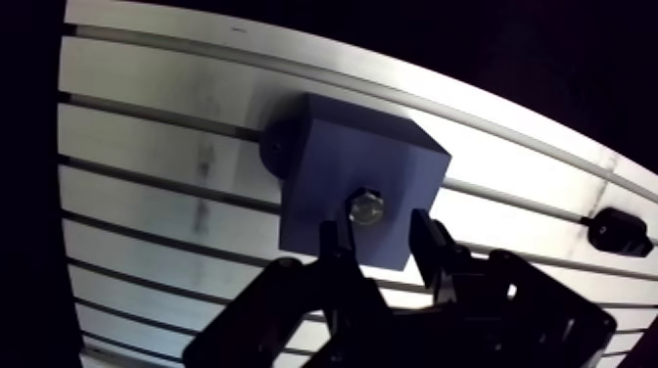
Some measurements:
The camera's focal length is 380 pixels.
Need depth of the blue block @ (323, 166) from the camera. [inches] It's roughly 7.0 inches from the lens.
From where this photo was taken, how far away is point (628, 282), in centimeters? Somewhere near 34.3 centimeters.
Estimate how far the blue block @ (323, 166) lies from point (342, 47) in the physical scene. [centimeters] Straight line: 9.2 centimeters.
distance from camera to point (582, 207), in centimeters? 28.7 centimeters, roughly.
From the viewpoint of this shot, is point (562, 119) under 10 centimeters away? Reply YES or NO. NO.
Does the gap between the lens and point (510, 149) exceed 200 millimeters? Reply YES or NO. YES.
